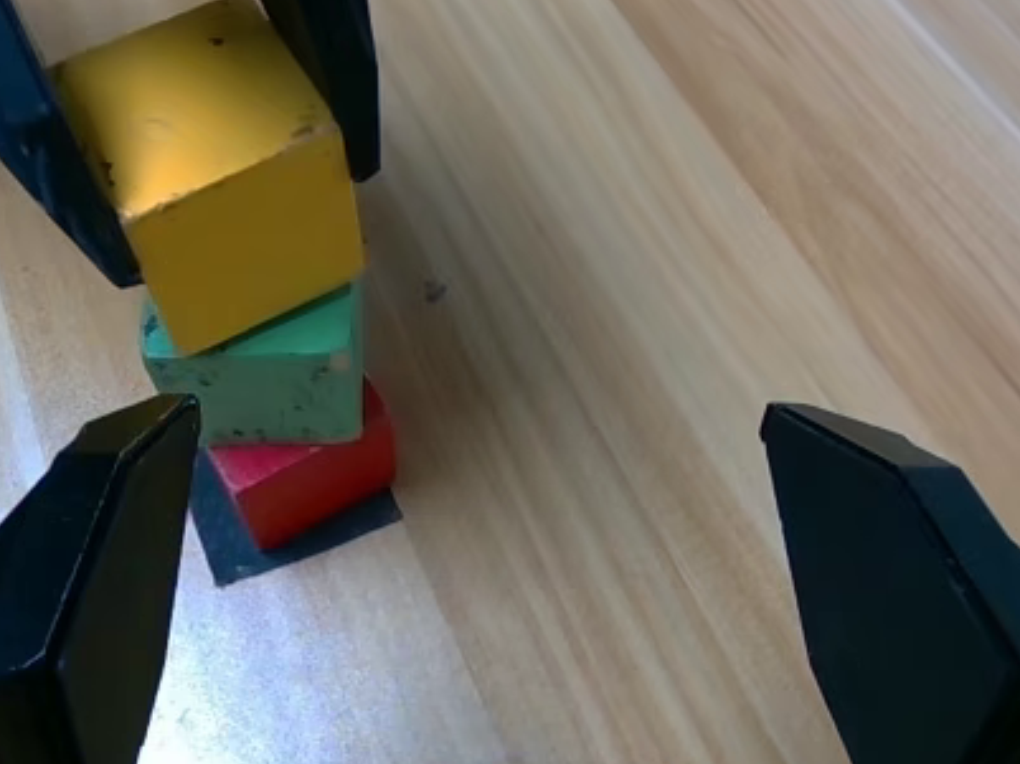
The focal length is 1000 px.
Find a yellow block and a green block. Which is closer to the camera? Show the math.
Yellow block: at (216, 143), depth ≈ 17.0 cm
Green block: at (285, 384), depth ≈ 20.2 cm
Depths: 17.0 < 20.2
Closer to the camera: yellow block
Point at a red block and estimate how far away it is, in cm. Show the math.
Position in the image: (285, 488)
Edges: (236, 501), (388, 425)
Apparent size = √((388 − 236)² + (501 − 425)²) = 170 px
True size ≈ 3.8 cm
Depth = focal length × true size ÷ apparent size = 1000 × 3.8 ÷ 170 = 22.4 cm
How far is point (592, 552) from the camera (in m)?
0.246
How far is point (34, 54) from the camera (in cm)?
15.5
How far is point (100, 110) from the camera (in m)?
0.176
